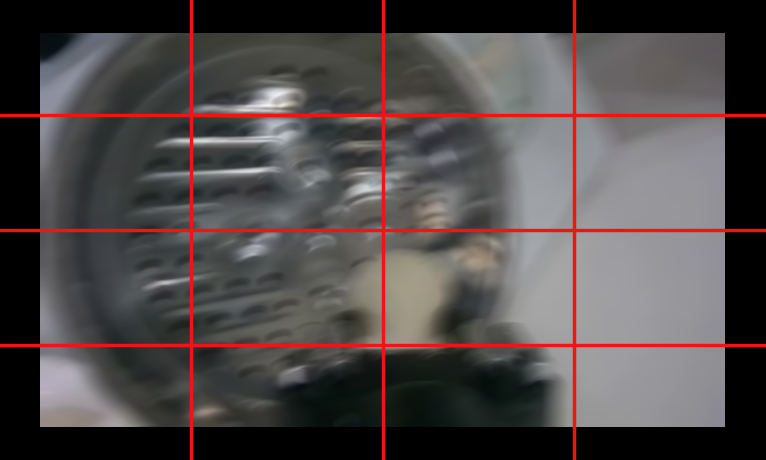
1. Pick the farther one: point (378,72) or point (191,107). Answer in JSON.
{"value": "point (378,72)"}
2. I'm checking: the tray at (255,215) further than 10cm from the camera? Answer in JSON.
{"value": true}
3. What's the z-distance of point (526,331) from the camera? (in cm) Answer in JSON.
{"value_cm": 54.2}
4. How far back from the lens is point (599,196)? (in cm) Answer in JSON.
{"value_cm": 63.9}
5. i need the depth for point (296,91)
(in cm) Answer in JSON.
{"value_cm": 28.1}
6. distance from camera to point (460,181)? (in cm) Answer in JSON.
{"value_cm": 32.8}
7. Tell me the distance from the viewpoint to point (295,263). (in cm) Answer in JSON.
{"value_cm": 28.4}
